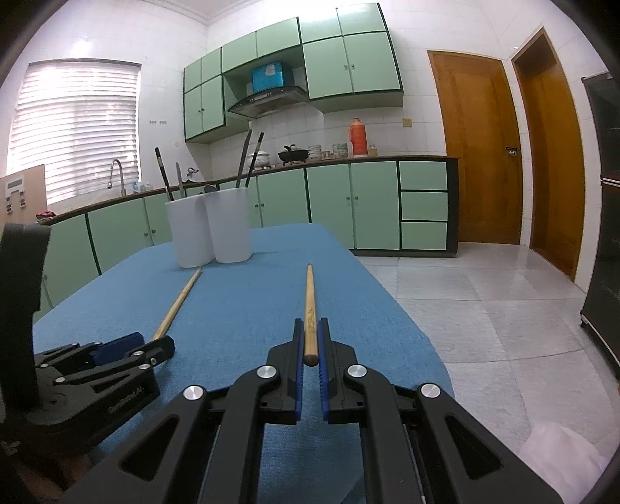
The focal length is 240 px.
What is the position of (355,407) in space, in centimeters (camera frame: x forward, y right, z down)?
(6.1, 1.3, 4.2)

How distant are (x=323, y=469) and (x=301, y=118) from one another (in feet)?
8.375

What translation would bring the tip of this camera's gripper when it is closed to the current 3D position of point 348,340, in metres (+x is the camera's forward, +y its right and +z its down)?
(0.042, 0.028, 0.020)

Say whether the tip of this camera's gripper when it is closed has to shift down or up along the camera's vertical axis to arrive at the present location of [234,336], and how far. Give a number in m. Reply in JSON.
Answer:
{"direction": "down", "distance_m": 0.023}

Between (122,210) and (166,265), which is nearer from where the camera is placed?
(166,265)

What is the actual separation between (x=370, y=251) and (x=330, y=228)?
0.363m

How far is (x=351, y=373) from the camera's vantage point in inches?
2.85

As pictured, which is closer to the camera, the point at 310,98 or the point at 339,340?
the point at 339,340

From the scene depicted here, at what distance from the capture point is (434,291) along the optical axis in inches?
46.99

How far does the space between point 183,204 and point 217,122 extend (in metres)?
2.208

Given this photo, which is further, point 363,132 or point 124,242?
point 363,132

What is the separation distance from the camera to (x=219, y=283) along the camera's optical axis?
0.983 feet

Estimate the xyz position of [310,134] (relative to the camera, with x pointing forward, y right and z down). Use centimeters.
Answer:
(211.7, 0.3, -130.3)

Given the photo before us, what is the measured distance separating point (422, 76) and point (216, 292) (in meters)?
2.498

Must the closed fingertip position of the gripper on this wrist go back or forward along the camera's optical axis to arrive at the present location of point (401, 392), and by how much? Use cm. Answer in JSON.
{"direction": "back", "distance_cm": 6.3}

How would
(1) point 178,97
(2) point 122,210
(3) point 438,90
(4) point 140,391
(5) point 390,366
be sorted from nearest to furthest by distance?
(4) point 140,391 → (5) point 390,366 → (2) point 122,210 → (3) point 438,90 → (1) point 178,97

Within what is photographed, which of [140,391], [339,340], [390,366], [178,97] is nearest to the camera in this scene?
[140,391]

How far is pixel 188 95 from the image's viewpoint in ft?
6.314

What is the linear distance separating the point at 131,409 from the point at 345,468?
10.0cm

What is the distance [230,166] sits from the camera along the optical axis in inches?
99.54

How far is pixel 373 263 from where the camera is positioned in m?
1.689

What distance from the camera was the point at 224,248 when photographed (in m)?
0.371

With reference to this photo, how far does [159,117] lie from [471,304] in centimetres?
304.6

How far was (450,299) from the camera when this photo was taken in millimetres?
1091

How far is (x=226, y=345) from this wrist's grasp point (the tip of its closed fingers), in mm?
85

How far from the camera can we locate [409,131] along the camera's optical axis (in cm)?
179.7

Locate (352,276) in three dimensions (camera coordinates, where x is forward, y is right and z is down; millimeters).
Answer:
(280, 51, 13)
